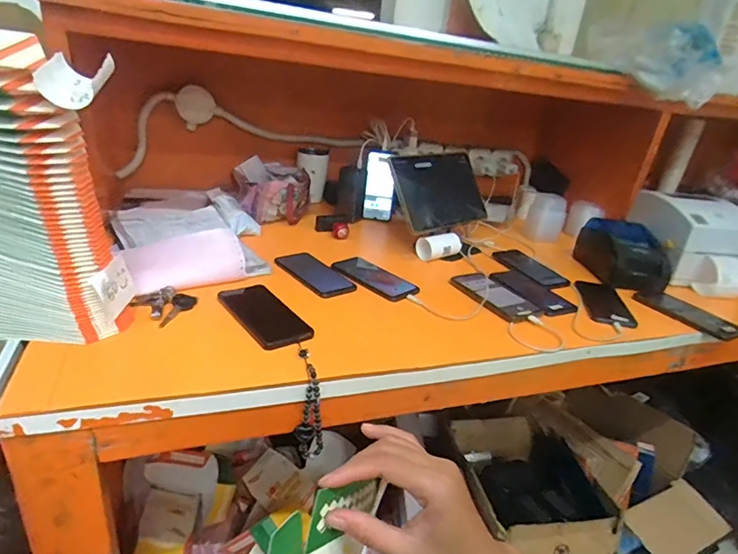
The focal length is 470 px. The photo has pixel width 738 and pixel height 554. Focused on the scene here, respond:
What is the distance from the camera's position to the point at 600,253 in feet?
3.29

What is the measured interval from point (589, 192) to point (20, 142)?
163.8cm

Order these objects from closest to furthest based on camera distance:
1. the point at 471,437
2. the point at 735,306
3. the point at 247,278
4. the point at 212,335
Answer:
1. the point at 212,335
2. the point at 247,278
3. the point at 735,306
4. the point at 471,437

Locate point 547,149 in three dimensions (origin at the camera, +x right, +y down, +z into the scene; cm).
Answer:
(58.6, -41.7, 151.6)

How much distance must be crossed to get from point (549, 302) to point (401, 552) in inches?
25.11

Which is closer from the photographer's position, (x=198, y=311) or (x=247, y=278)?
(x=198, y=311)

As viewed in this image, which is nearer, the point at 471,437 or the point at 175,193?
the point at 175,193

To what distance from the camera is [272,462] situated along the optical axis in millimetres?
1097

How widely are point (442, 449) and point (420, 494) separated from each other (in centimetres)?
98.9

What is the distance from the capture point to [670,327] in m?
0.80

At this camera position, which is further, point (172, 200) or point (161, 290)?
point (172, 200)

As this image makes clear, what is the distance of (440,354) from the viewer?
69.2 cm

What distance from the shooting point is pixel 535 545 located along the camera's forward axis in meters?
0.91

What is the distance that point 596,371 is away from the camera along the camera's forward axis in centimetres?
79.3

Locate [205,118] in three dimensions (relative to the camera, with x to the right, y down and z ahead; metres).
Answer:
(-0.374, -0.364, 1.076)

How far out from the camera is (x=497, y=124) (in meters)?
1.50

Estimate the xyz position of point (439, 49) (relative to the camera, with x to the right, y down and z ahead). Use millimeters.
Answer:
(121, -390, 796)

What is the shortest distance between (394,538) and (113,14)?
0.71m

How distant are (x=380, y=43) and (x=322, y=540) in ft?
2.34

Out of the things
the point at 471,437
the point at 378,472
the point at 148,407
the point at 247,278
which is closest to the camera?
the point at 378,472

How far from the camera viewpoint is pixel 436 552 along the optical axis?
29.2cm

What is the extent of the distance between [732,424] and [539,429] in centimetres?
75.9

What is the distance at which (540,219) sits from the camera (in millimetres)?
1186
